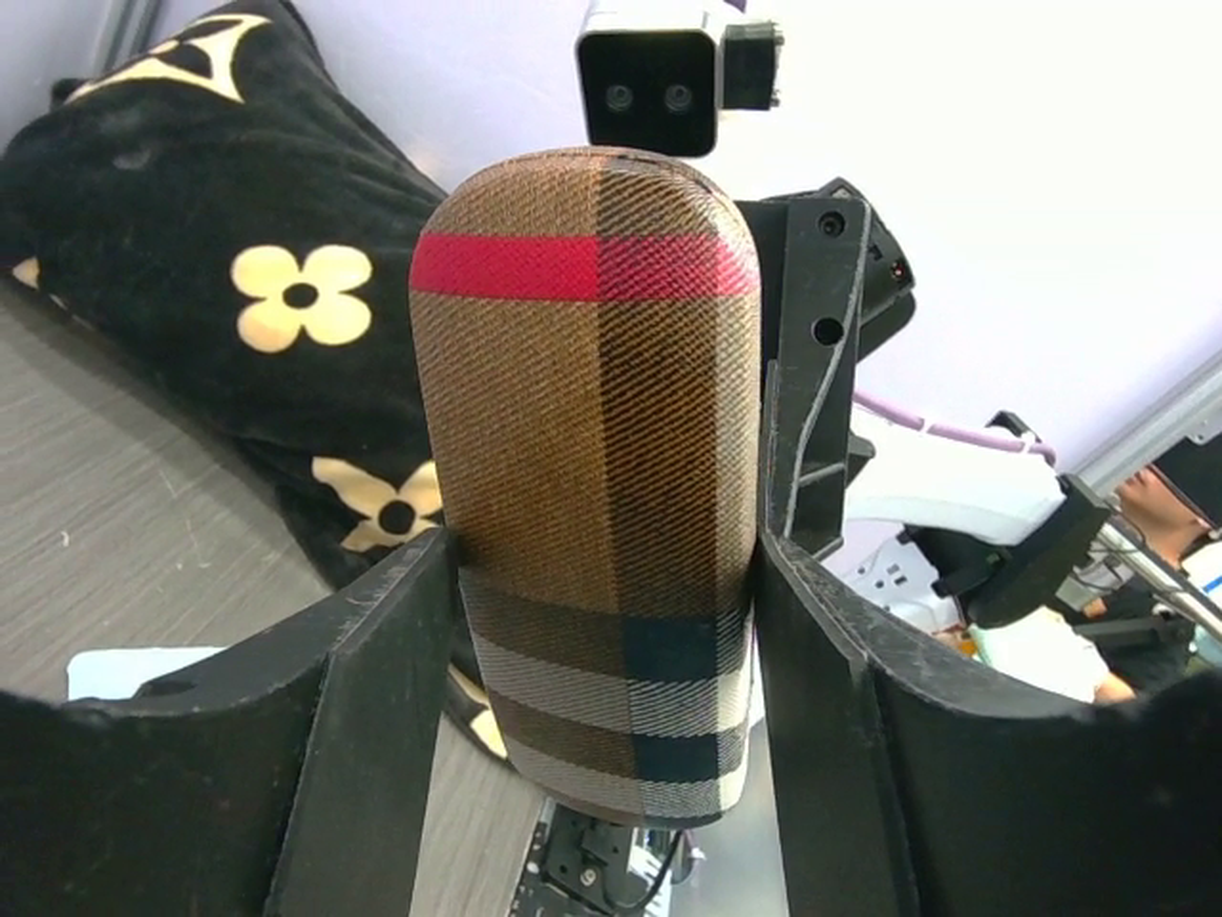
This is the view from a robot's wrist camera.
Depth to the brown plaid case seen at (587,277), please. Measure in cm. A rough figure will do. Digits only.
11
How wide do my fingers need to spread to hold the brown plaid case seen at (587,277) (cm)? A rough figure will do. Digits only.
6
